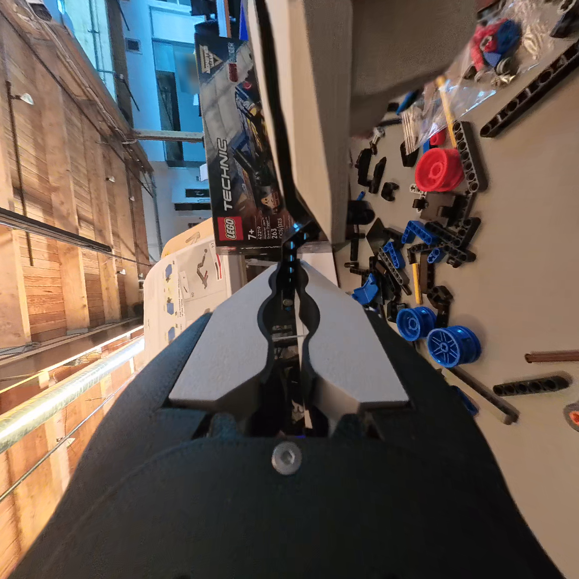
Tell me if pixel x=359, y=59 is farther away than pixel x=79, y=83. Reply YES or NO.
NO.
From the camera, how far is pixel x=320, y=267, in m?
0.471 m.
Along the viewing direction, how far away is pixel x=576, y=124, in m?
0.124 m.
